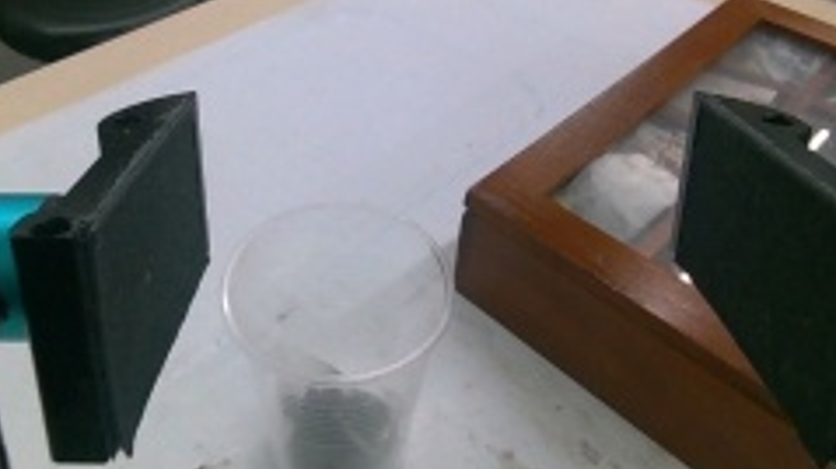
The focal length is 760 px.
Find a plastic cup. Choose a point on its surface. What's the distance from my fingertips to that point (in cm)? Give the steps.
Where the fingertips would meet: pixel (439, 186), depth ≈ 11.4 cm
Plastic cup: pixel (334, 278), depth ≈ 26.4 cm
Ahead = object depth - fingertip depth = 26.4 - 11.4 = 15.0 cm
Right of the fingertips ≈ -2.4 cm
Down from the fingertips ≈ 4.2 cm
Distance = √(ahead² + right² + down²) = √(15.0² + (-2.4)² + 4.2²) = 15.8 cm
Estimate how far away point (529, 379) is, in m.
0.313
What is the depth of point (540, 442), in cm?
29.1
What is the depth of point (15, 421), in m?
0.293
